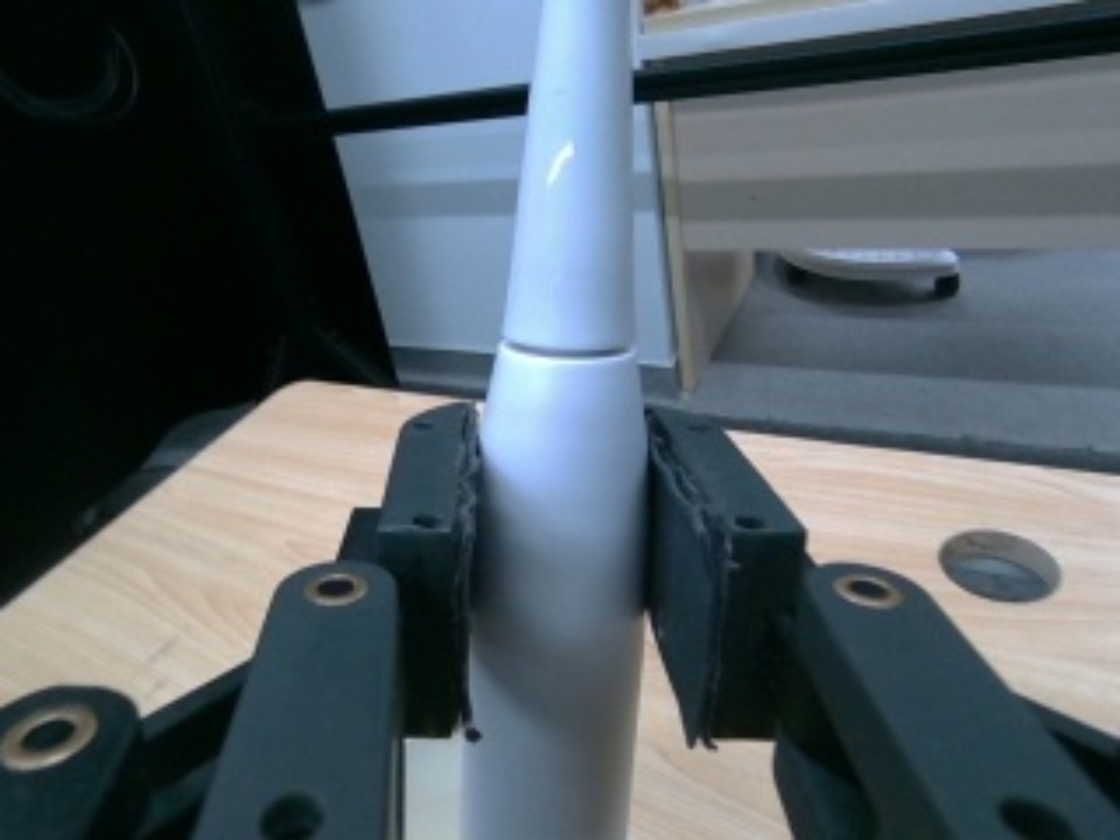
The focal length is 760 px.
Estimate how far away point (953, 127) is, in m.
1.186
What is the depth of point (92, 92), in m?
1.261
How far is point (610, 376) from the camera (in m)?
0.089
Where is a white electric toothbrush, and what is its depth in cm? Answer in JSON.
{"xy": [558, 565], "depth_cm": 9.1}
